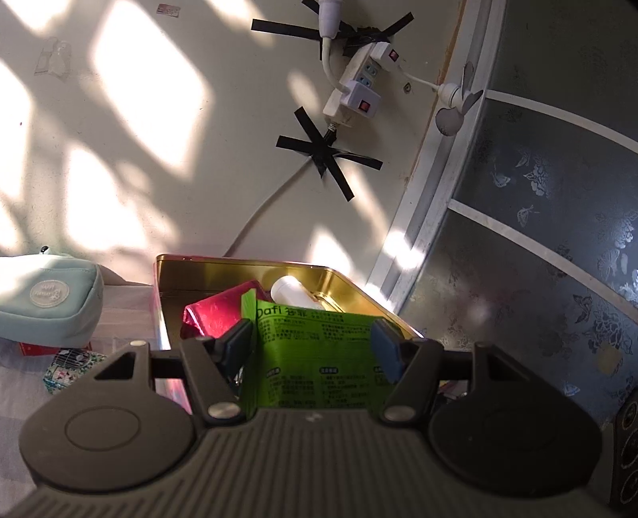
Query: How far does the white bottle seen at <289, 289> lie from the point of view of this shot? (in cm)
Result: 44.6 cm
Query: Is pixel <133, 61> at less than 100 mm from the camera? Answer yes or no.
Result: No
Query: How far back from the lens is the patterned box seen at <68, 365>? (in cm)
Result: 19.0 cm
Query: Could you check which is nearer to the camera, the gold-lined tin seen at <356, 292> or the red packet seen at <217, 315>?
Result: The red packet
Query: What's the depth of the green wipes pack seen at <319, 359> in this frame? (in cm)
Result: 13.5 cm
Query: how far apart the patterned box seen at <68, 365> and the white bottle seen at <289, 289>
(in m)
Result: 0.322 m
